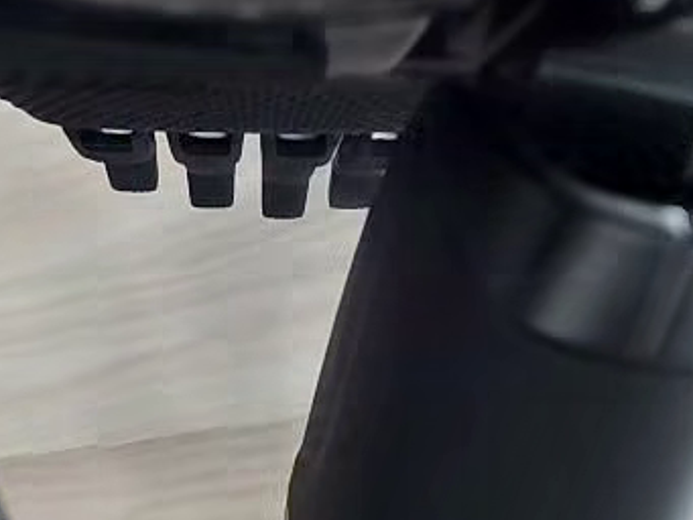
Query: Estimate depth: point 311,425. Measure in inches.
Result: It's 3 inches away.
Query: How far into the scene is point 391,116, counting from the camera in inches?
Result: It's about 3 inches away.
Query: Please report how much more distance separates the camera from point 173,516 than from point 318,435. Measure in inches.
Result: It's 16 inches deeper.
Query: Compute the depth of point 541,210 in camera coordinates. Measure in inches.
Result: About 2 inches from the camera.
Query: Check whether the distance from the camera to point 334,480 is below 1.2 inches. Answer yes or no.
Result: no
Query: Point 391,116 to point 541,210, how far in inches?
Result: Close to 1 inch.
